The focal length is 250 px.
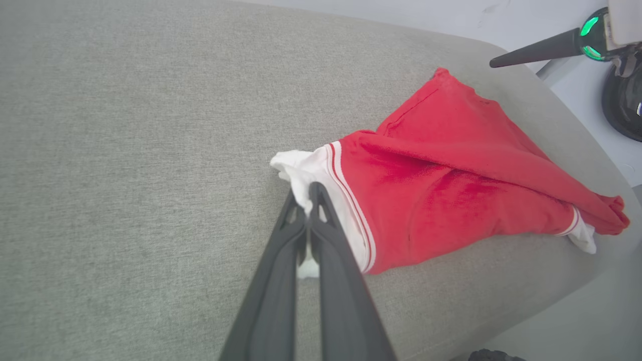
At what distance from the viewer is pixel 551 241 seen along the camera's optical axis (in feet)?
0.95

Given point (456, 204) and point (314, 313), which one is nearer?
point (314, 313)

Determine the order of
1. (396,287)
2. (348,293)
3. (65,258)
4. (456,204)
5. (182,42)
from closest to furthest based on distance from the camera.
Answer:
(348,293)
(65,258)
(396,287)
(456,204)
(182,42)

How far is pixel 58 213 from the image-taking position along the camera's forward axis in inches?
6.42

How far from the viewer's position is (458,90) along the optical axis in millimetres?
342

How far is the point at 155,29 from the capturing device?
0.29 meters

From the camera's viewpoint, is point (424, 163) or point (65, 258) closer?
point (65, 258)

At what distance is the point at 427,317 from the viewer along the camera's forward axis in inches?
8.31

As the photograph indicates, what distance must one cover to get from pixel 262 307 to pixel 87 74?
29.8 centimetres

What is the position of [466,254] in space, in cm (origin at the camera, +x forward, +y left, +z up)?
(24.6, -14.7, -8.5)

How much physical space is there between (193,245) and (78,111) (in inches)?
6.30

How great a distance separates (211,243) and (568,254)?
406 mm

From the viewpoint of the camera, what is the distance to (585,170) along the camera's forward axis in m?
0.38

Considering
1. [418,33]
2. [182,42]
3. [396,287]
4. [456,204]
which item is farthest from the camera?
[418,33]

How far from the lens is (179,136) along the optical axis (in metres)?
0.21

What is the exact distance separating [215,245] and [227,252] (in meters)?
0.01

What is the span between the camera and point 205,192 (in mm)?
197

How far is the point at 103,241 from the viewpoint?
16.3 centimetres

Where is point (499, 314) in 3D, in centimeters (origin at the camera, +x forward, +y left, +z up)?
(23.7, -17.7, -14.4)

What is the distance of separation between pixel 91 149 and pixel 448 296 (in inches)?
13.06

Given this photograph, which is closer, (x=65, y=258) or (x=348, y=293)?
(x=348, y=293)

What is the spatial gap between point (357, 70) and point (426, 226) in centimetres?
22.0

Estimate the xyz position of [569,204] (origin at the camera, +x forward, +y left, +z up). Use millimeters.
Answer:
(275, -289, -39)
